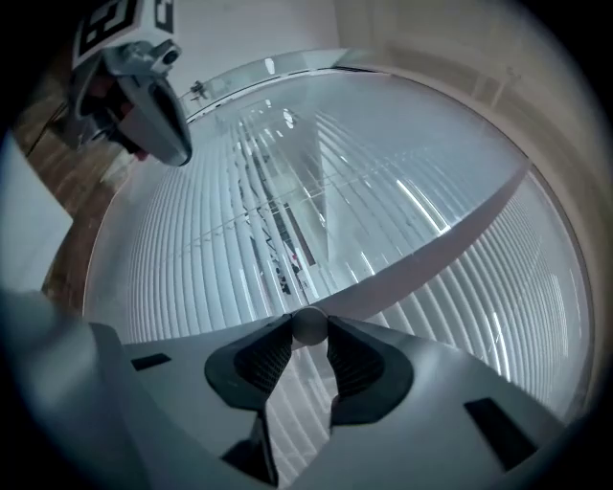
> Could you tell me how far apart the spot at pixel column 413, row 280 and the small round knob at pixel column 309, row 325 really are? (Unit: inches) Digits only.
4.2
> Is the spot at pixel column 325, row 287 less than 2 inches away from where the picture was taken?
no
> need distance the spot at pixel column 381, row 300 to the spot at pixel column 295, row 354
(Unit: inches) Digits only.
3.6
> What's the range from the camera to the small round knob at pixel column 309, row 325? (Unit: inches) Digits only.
4.4
